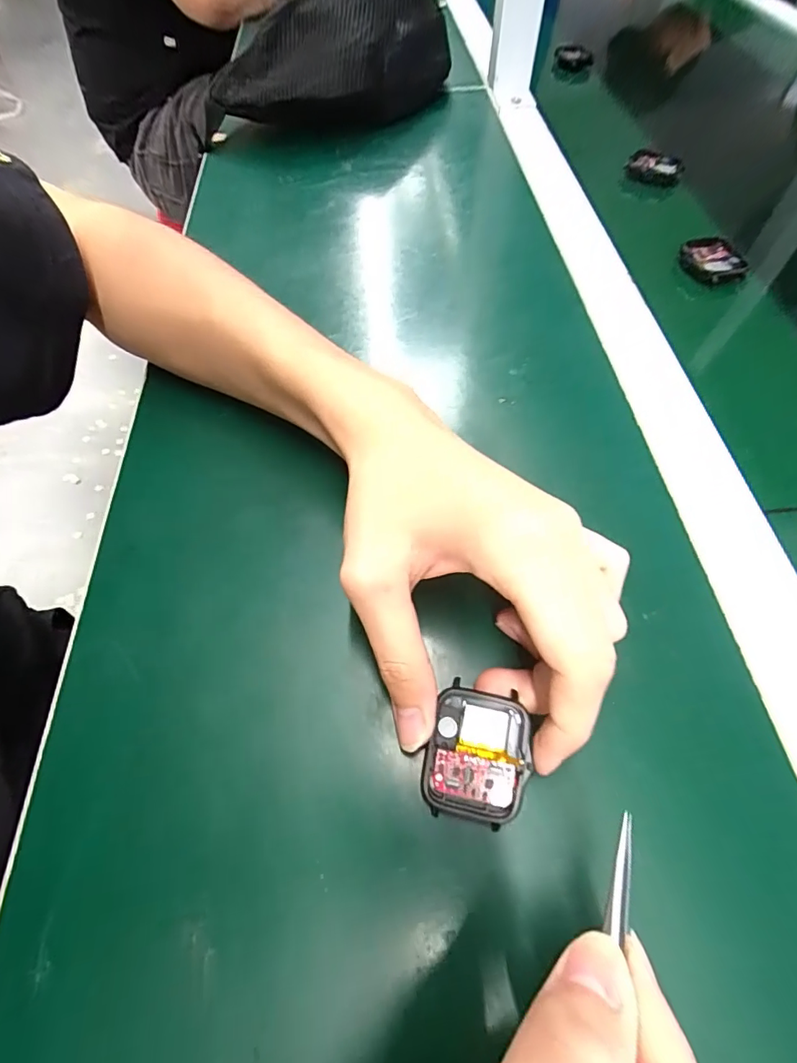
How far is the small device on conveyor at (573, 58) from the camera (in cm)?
53.8
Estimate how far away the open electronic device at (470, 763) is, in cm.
18.1
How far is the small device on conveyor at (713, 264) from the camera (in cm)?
34.3
